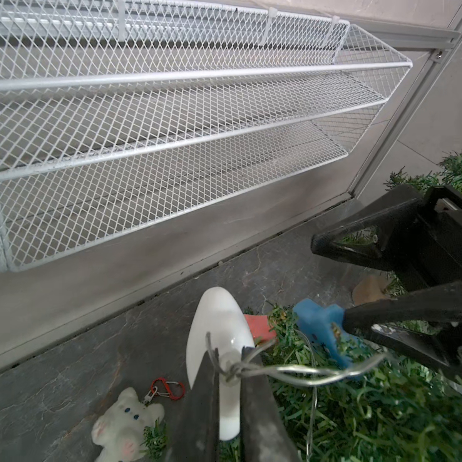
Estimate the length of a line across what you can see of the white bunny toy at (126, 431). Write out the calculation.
True size ≈ 6.5 cm
Edges: (100, 416), (143, 441)
Size in the image = √((143 - 100)² + (441 - 416)²) = 50 px
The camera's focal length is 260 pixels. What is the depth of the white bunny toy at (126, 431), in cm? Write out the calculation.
Distance = focal length × true size / size in the image = 260 × 6.5 / 50 = 33.8 cm
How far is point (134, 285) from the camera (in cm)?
49.0
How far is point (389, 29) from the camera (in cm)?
42.1
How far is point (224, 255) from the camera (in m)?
0.588
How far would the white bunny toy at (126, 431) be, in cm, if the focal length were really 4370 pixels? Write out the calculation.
Distance = focal length × true size / size in the image = 4370 × 6.5 / 50 = 568.1 cm
